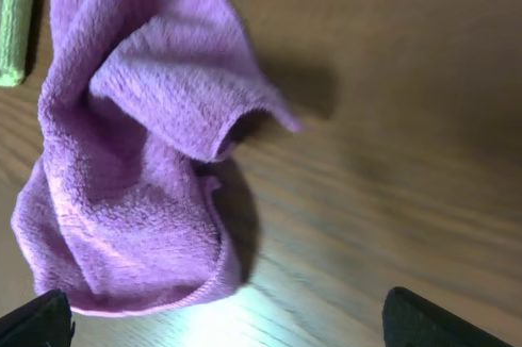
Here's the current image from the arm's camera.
[request] After a horizontal flip of this frame, like a selfie preview, where would the green cloth seen at 3,60 appear: left or right?
[reply] right
[request] Where, right or left, would the green cloth seen at 3,60 be in a top-bottom flipped copy of the picture?
[reply] left
